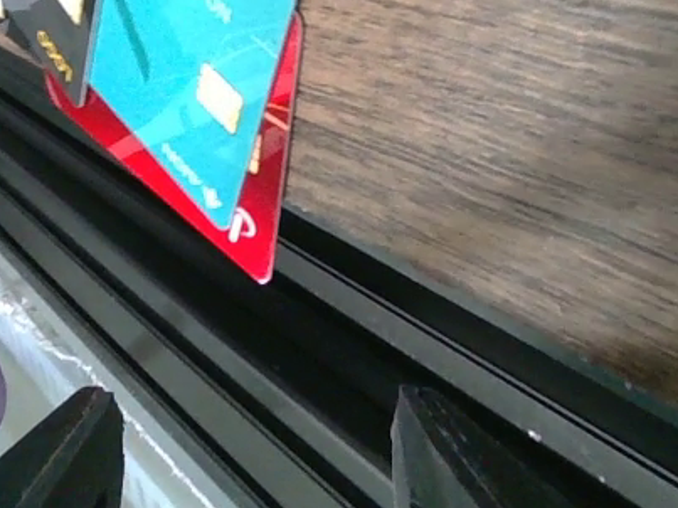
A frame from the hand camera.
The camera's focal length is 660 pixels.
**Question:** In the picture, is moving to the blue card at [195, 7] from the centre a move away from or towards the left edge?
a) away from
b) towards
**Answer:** b) towards

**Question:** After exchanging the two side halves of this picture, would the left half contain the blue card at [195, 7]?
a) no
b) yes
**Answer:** a) no

